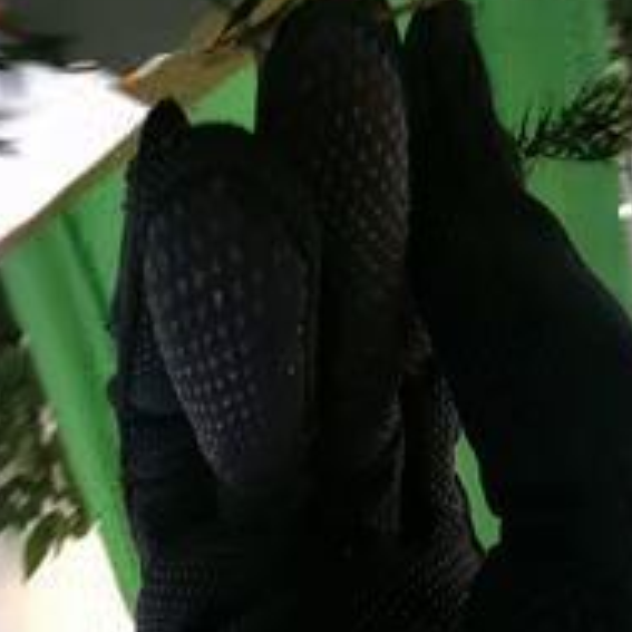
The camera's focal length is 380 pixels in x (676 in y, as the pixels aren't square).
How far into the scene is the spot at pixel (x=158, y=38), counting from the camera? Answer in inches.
approx. 10.0 inches
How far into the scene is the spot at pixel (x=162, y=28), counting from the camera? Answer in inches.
approx. 9.7 inches
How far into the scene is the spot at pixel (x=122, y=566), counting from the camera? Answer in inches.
approx. 54.3 inches
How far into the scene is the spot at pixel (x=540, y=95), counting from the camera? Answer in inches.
approx. 44.4 inches
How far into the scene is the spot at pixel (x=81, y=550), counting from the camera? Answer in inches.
approx. 124.6 inches
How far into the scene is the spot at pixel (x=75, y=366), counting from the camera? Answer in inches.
approx. 50.9 inches
